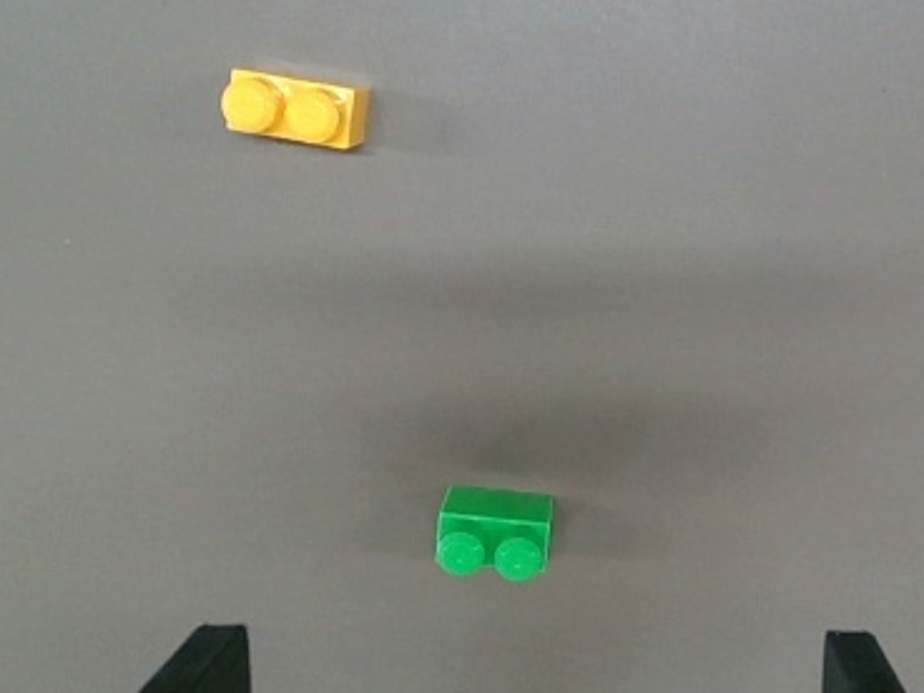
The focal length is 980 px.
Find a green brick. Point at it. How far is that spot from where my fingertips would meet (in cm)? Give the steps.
Where the fingertips would meet: at (541, 652), depth ≈ 16.4 cm
Green brick: at (490, 526), depth ≈ 55.3 cm
Forward = object depth − fingertip depth = 55.3 − 16.4 = 38.9 cm
Right of the fingertips ≈ -5.3 cm
Down from the fingertips ≈ 7.5 cm
Straight-line distance = √(forward² + right² + down²) = √(38.9² + (-5.3)² + 7.5²) = 40.0 cm
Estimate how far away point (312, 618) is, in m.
0.61
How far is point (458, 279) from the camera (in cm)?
55.5
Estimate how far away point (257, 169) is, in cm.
53.9
